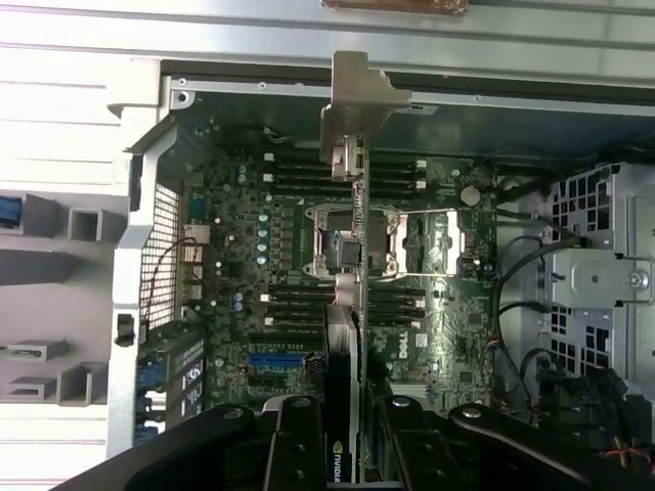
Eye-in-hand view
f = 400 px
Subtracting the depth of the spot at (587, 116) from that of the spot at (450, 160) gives 13.5 cm.
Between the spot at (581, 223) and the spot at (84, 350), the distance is 49.6 cm.
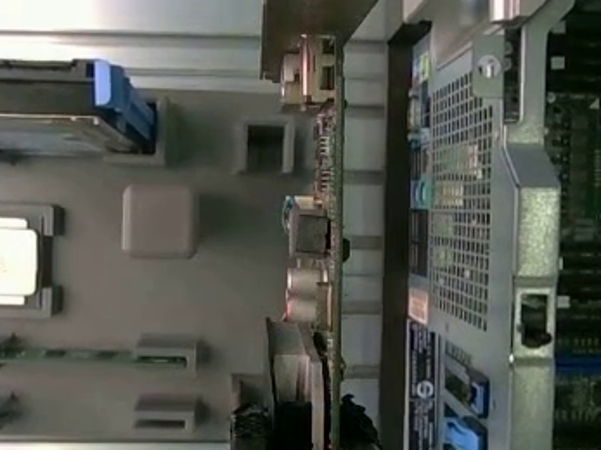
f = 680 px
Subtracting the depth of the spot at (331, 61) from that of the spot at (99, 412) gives 25.1 cm.
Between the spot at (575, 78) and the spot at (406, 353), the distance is 19.0 cm.
